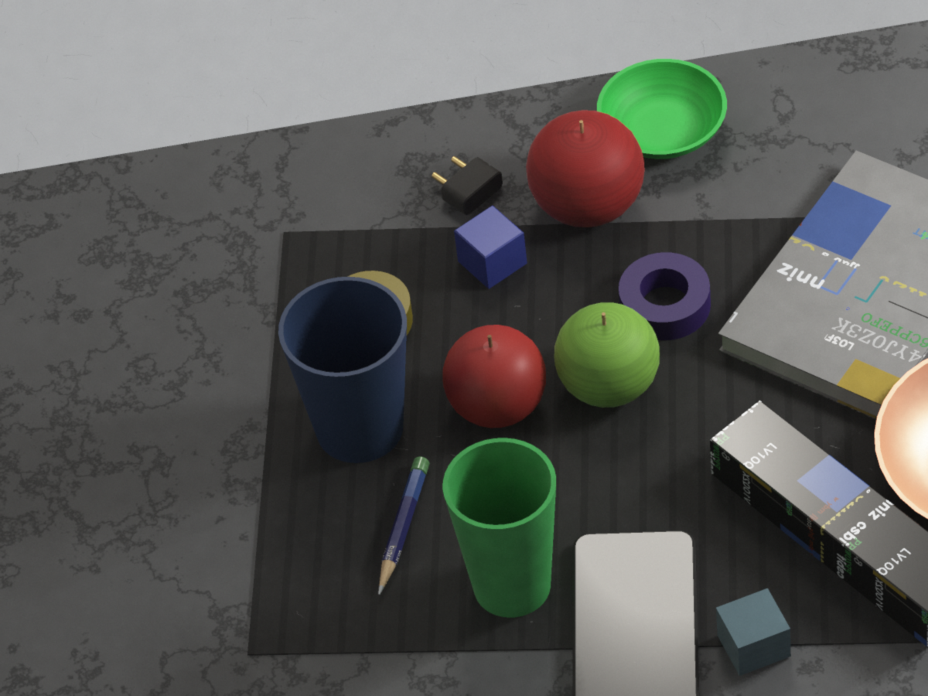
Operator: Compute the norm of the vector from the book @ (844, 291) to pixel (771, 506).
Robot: About 0.18 m
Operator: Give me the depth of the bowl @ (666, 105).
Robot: About 2.57 m
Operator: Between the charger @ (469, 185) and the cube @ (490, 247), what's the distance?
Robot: About 0.07 m
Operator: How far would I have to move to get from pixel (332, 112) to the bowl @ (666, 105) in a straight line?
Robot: About 1.31 m
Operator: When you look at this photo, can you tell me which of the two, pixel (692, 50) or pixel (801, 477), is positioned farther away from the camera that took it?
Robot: Pixel (692, 50)
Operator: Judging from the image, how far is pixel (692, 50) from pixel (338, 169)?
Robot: About 1.36 m
